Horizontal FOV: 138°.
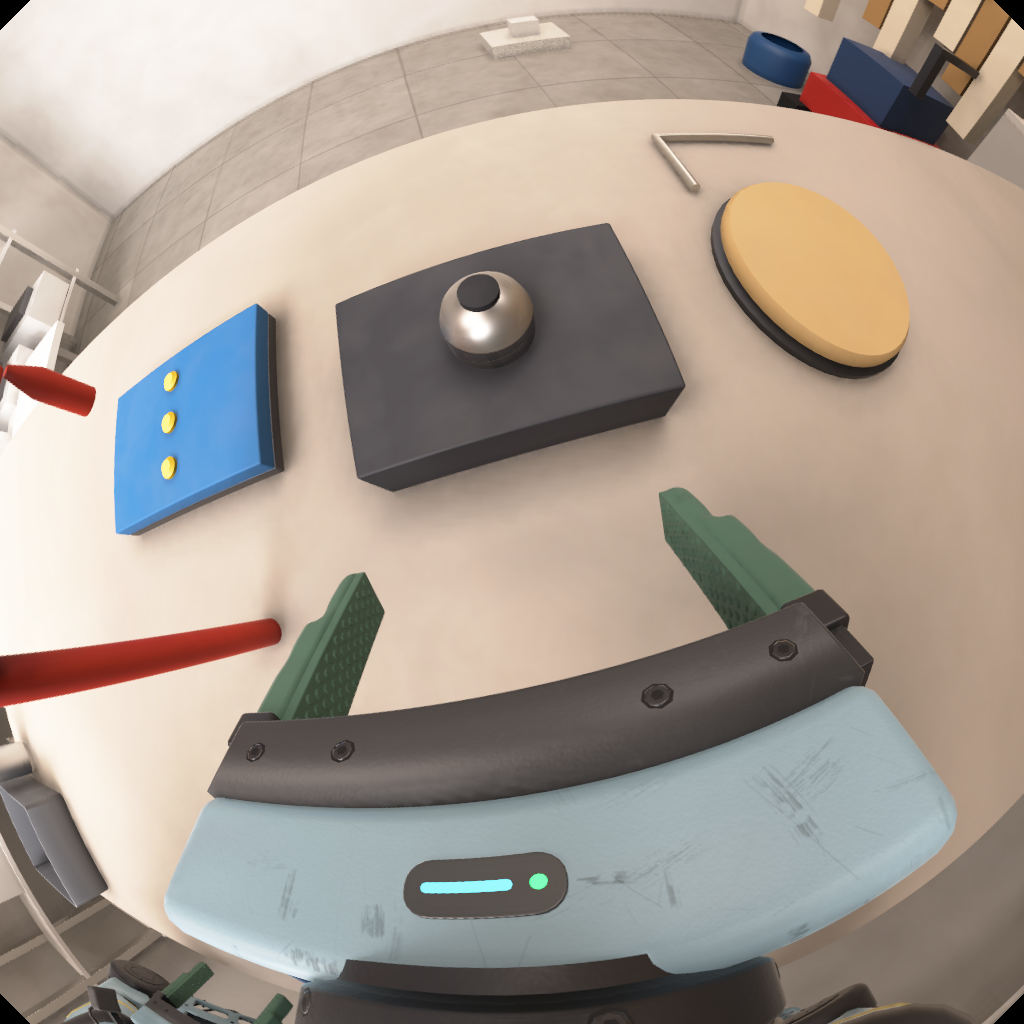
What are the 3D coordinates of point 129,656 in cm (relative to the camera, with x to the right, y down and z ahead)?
(-18.1, 6.9, 13.4)

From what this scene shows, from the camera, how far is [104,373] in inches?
13.09

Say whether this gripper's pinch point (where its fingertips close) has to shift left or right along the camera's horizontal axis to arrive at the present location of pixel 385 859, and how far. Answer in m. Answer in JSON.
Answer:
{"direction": "left", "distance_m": 0.016}

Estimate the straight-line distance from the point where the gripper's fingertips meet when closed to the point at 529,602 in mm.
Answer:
102

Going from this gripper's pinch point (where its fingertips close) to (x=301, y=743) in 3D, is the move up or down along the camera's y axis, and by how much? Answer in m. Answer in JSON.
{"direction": "down", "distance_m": 0.025}

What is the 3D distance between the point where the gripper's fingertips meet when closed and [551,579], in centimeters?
10.0

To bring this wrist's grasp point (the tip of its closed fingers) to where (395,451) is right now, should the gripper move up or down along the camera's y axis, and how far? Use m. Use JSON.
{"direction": "up", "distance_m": 0.048}

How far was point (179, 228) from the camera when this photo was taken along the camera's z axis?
133.9 cm

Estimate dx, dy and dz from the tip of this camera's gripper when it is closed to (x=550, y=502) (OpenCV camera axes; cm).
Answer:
(2.2, -2.2, 9.9)

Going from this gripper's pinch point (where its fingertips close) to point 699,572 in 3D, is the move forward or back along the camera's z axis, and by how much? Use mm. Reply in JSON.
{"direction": "back", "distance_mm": 35}

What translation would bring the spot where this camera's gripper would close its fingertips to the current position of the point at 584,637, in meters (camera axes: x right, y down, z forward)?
(0.042, 0.058, 0.089)

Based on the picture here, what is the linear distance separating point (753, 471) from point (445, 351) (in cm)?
20.0

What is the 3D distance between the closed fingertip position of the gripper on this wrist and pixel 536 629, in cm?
10.8

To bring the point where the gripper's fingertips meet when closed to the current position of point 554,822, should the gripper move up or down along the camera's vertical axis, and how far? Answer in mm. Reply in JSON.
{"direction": "down", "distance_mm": 20}

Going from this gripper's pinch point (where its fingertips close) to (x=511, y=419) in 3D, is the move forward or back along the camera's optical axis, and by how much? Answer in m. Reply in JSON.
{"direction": "forward", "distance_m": 0.056}

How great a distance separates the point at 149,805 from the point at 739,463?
0.661 metres

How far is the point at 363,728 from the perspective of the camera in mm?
62

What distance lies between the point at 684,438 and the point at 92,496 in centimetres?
58.8

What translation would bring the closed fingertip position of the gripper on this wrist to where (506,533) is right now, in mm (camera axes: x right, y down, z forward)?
(-4, -3, 101)

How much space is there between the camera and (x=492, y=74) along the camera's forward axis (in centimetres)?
120.5
